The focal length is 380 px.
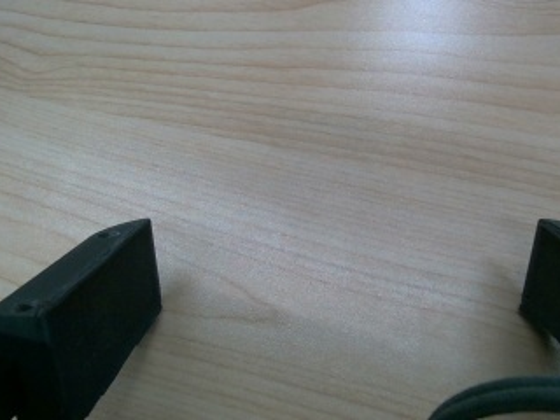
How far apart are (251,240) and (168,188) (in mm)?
41

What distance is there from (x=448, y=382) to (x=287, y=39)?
0.152 metres

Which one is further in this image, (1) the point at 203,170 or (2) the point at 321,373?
(1) the point at 203,170

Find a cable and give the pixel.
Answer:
(552, 398)

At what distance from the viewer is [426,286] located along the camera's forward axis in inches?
4.85

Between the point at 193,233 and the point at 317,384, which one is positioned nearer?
the point at 317,384

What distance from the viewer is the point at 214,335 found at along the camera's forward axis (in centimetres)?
12.7

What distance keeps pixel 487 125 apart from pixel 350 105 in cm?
5.4

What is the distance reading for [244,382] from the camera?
12.0 cm

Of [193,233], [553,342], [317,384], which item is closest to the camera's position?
[553,342]

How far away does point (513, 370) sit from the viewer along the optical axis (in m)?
0.109

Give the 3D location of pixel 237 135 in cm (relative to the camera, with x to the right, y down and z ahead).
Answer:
(-1.7, -3.0, 15.7)

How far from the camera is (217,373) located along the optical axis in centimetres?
12.2

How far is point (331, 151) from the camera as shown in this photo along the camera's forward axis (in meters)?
0.148

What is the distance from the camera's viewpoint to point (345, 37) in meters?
0.169

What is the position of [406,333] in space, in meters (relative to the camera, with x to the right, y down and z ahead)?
(0.040, 0.039, 0.118)

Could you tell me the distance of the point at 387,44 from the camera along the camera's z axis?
16.4cm

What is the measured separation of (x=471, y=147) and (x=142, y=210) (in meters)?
0.128
